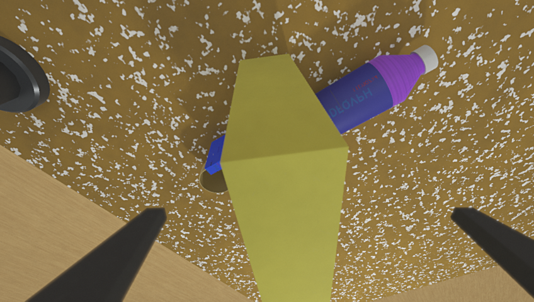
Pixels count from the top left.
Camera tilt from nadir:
35°
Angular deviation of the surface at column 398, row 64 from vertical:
32°
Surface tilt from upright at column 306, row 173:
90°
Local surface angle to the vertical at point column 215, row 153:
0°
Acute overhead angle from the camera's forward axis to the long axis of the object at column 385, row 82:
62°
